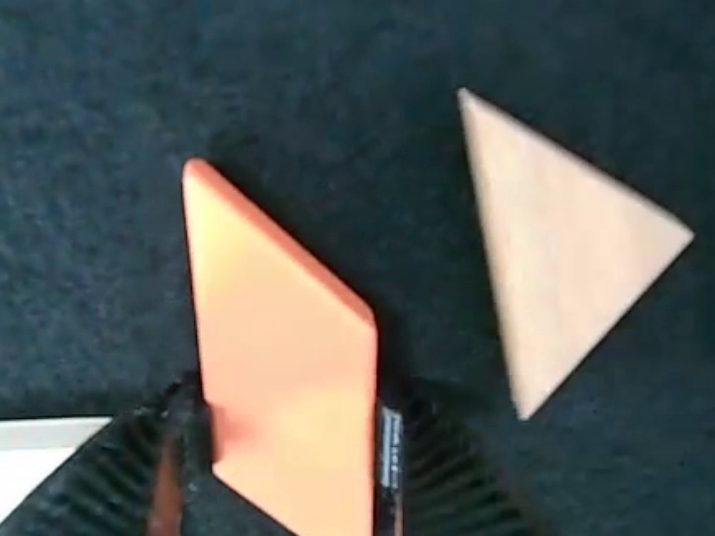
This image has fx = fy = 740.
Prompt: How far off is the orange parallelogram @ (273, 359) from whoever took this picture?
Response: From where the picture was taken, the orange parallelogram @ (273, 359) is about 0.110 meters away.

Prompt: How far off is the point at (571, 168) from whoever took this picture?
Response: From where the picture was taken, the point at (571, 168) is about 0.094 meters away.

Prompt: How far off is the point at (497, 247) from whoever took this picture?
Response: From where the picture was taken, the point at (497, 247) is about 0.099 meters away.

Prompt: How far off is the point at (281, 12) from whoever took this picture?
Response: From where the picture was taken, the point at (281, 12) is about 0.094 meters away.

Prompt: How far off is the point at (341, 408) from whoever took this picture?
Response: From where the picture was taken, the point at (341, 408) is about 0.113 meters away.

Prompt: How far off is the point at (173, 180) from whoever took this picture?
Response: From where the picture was taken, the point at (173, 180) is about 0.102 meters away.

